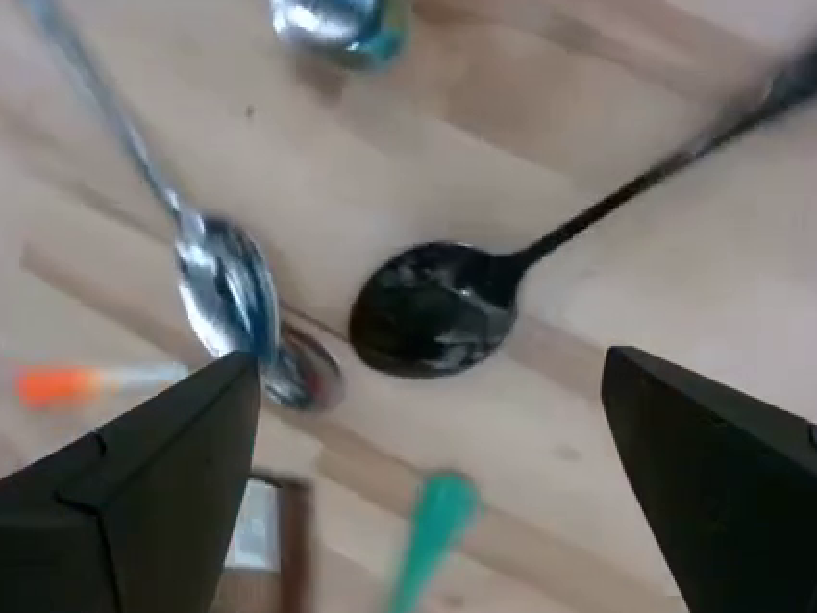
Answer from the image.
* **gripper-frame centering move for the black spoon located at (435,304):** right by 0.6 centimetres and down by 2.7 centimetres
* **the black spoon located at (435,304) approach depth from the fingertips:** 9.6 centimetres
